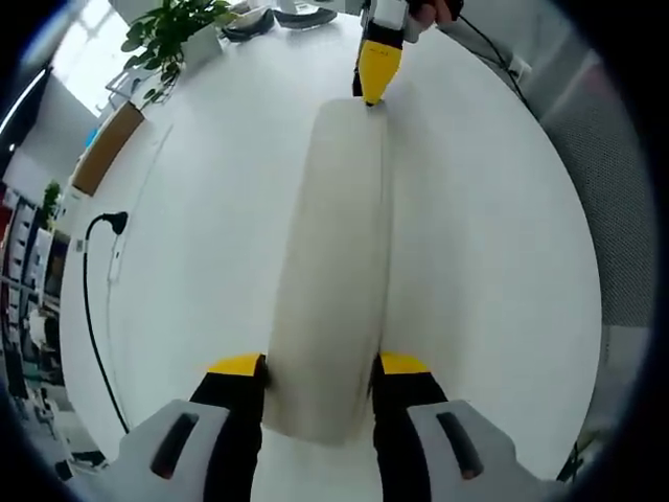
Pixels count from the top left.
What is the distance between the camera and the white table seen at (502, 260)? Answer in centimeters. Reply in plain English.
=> The white table seen at (502, 260) sits about 12.0cm away.
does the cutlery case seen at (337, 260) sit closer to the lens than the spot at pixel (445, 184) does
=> Yes.
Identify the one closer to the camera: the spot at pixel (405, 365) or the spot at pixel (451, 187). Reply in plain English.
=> That would be the spot at pixel (405, 365).
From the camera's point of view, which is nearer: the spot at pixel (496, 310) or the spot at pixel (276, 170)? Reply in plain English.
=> The spot at pixel (496, 310) is nearer.
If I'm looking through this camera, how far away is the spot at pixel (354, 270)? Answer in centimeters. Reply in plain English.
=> It's 10.5cm away.
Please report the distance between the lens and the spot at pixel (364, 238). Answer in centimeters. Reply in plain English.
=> Estimated at 10.9cm.
